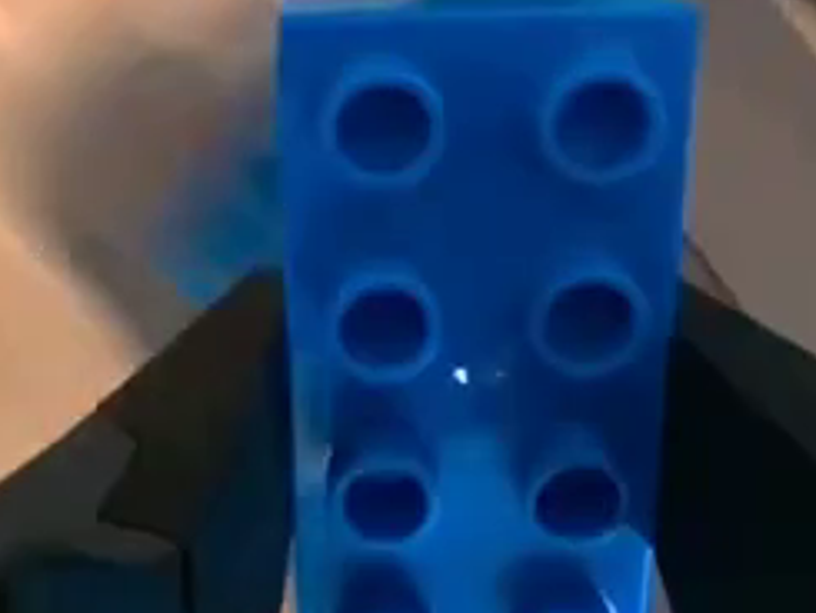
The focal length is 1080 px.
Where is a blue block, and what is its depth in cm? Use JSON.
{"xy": [481, 94], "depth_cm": 8.3}
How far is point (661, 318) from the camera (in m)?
0.086
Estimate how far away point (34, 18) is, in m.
0.294
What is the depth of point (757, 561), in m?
0.068
